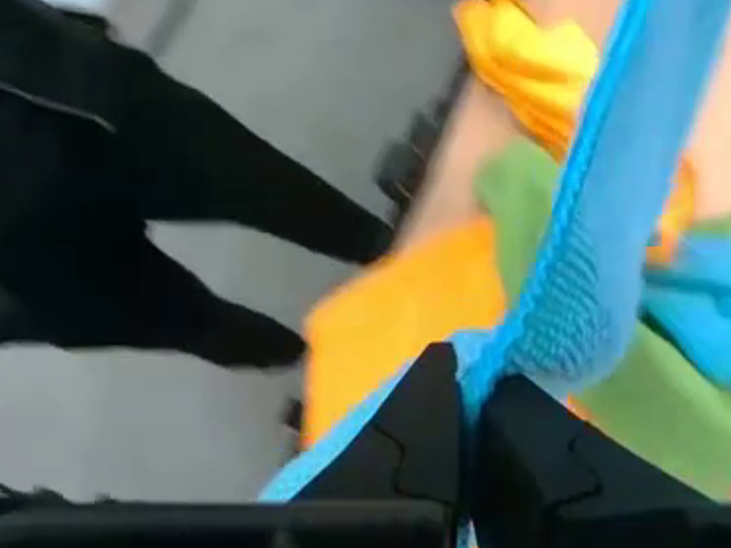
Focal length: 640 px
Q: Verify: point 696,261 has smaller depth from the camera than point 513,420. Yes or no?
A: no
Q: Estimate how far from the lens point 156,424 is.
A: 1678 millimetres
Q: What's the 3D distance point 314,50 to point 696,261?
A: 1794 millimetres
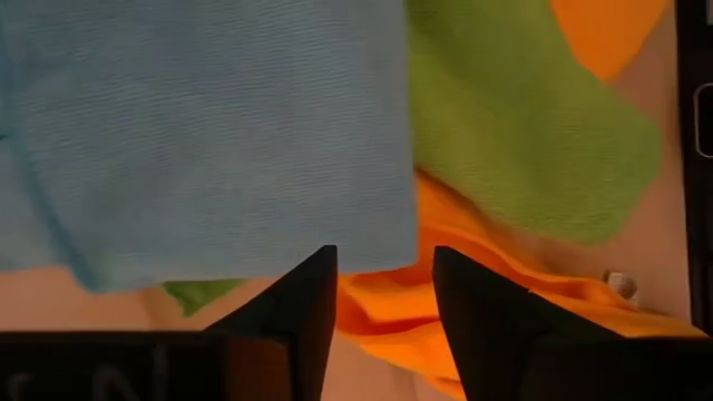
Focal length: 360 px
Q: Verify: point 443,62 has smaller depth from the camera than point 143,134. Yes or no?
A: no
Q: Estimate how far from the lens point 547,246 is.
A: 219 millimetres
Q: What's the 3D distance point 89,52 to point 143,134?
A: 30 millimetres
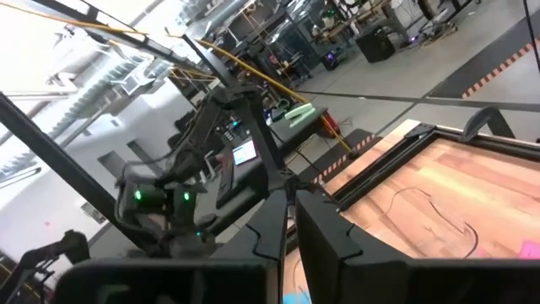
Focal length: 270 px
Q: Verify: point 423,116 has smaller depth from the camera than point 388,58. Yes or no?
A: yes
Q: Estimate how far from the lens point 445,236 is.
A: 457 millimetres
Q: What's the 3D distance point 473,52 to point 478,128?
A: 3499 millimetres
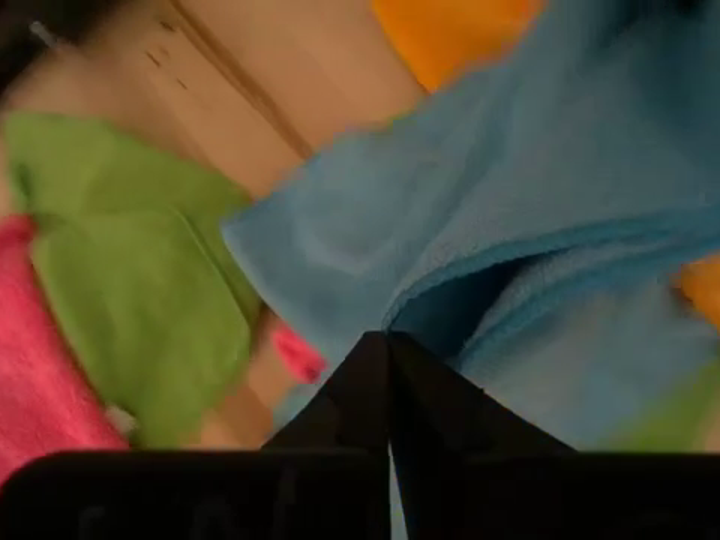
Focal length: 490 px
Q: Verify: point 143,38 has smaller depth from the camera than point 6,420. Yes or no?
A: no
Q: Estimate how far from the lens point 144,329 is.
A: 288 millimetres
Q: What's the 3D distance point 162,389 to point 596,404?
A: 237 millimetres
